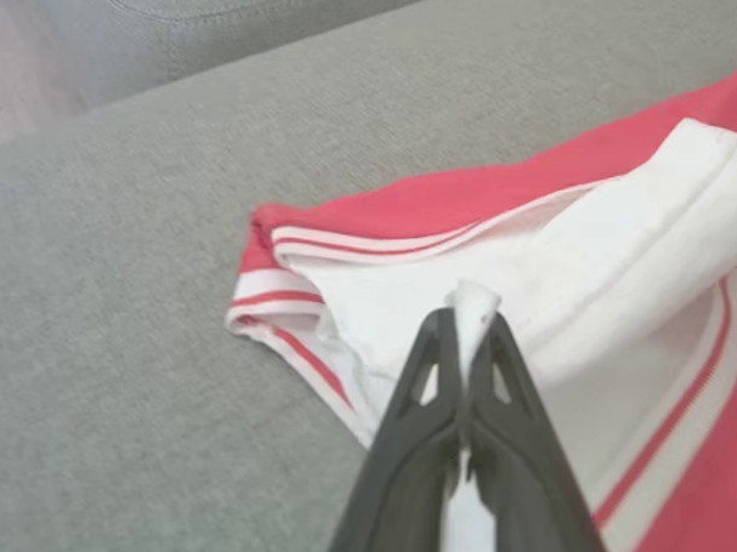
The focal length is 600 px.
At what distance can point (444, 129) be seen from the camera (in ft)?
0.837

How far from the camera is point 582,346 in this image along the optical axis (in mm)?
120

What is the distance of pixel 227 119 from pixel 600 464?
222 millimetres

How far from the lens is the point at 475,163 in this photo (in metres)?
0.237

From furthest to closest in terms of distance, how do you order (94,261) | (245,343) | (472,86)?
1. (472,86)
2. (94,261)
3. (245,343)

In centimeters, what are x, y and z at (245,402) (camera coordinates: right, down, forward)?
(-3.6, 3.8, 18.3)

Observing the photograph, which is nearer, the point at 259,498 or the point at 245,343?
the point at 259,498

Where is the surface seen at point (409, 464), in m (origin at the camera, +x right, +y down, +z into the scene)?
(0.005, 0.023, 0.073)

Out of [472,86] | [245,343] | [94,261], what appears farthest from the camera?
[472,86]

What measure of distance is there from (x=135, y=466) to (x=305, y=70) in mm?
212

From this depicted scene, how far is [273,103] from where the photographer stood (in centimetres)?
29.1

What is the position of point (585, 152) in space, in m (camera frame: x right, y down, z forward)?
(0.083, -0.048, 0.219)

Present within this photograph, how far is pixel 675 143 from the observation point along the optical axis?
15.2 centimetres

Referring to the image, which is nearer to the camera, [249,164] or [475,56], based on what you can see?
[249,164]

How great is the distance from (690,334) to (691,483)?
0.043 meters

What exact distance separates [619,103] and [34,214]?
0.250 m

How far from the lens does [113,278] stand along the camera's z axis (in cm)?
22.2

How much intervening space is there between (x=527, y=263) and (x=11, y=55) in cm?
120.4

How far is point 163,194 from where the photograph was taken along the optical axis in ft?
0.819

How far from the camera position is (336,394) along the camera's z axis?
0.179 meters

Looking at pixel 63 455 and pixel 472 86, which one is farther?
pixel 472 86

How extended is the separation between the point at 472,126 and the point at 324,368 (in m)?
0.130

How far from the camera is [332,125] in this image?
26.9cm
